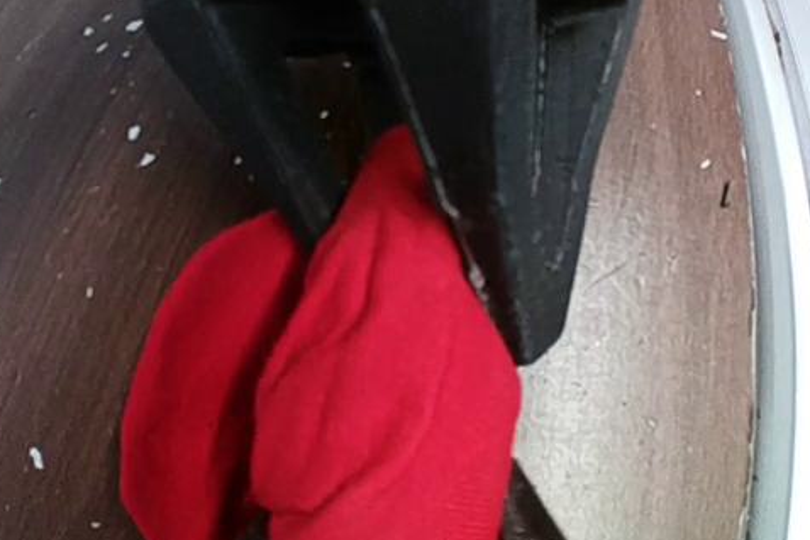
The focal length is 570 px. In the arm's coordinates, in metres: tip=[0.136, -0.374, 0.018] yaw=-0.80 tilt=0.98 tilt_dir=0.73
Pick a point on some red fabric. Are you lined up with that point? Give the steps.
Red fabric: pixel (334, 391)
Spot straight below the gripper: (402, 479)
Error right in the image ≈ -0.011 m
Error up in the image ≈ 0.010 m
Image right, in the arm's axes = (cos(yaw), sin(yaw)) = (cos(-0.80), sin(-0.80)) = (0.697, -0.717)
Image up, in the arm's axes = (-sin(yaw), cos(yaw)) = (0.717, 0.697)
Move = error right × image right + error up × image up = -0.011 × (0.697, -0.717) + 0.010 × (0.717, 0.697) = (0.000, 0.015) m
New position = tip + move = (0.136, -0.374) + (0.000, 0.015) = (0.136, -0.359) m
Distance to move = √(0.000² + 0.015²) = 0.015 m
Lined up (within 0.02 m)? 0.015 < 0.02, so yes
